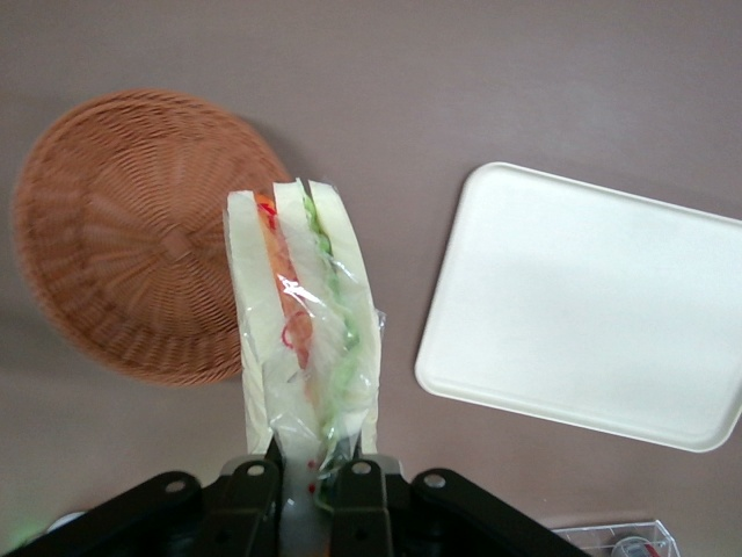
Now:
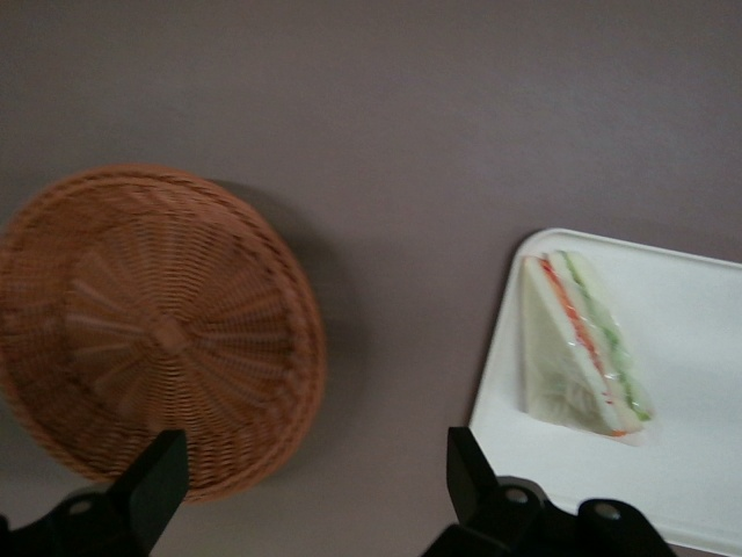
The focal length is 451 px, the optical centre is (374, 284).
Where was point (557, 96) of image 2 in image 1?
[501, 53]
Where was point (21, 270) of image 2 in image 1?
[49, 180]
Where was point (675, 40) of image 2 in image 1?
[593, 11]
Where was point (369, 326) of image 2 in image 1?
hidden
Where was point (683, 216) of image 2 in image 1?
[597, 155]
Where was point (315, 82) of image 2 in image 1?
[306, 31]
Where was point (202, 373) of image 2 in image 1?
[202, 278]
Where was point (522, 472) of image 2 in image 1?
[467, 368]
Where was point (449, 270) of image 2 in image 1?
[411, 195]
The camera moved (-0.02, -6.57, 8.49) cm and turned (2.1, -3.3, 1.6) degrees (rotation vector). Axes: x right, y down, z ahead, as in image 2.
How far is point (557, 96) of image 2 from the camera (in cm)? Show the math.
Match in image 1: (501, 53)
Lens distortion: small
With the camera's turn undone = (501, 53) rotated by (-2.1, 3.3, -1.6) degrees = (521, 66)
Parallax in x = 521 − 557 = -36 px
Pixels from centre = 521 − 374 = 147 px
Depth = (focal length × move right − pixels from centre × move ahead) ÷ parallax = (451 × (-0.02) − 147 × 8.49) ÷ (-36) = (-9.02 − 1248.03) ÷ (-36) = -1257.05 ÷ (-36) = 34.9 cm
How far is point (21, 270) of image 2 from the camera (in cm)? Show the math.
Match in image 1: (49, 180)
Lens distortion: small
With the camera's turn undone = (49, 180) rotated by (-2.1, 3.3, -1.6) degrees = (87, 209)
Parallax in x = 87 − 21 = 66 px
Pixels from centre = 87 − 374 = -287 px
Depth = (focal length × move right − pixels from centre × move ahead) ÷ parallax = (451 × (-0.02) − (-287) × 8.49) ÷ 66 = (-9.02 − (-2436.63)) ÷ 66 = 2427.61 ÷ 66 = 36.8 cm
